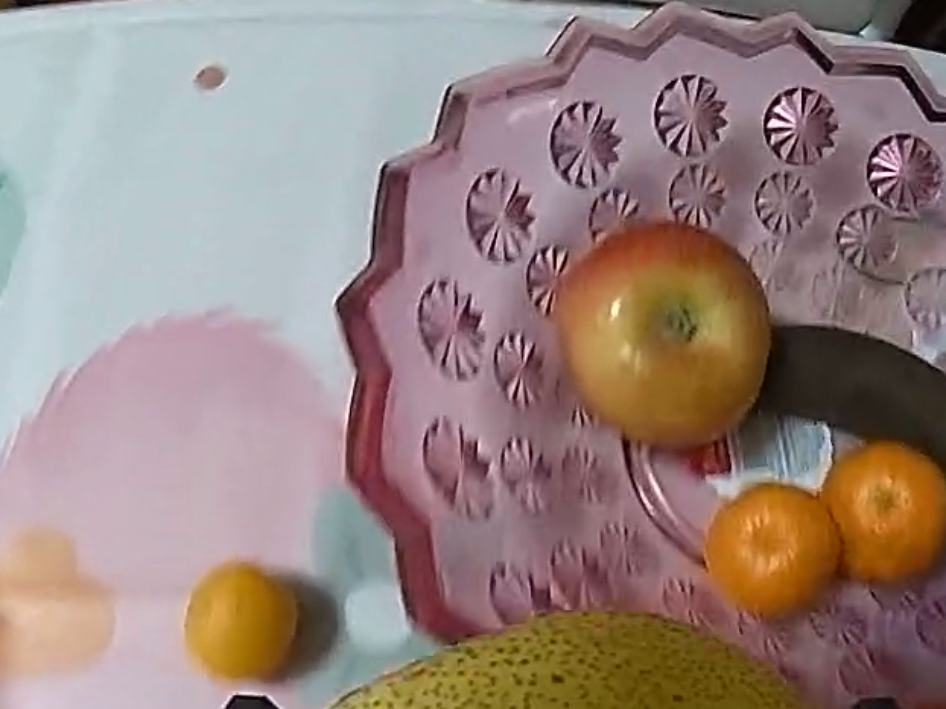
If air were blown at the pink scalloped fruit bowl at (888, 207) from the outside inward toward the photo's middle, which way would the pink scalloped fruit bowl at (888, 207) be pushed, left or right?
left
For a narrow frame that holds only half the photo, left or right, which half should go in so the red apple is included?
right
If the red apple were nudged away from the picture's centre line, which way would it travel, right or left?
right
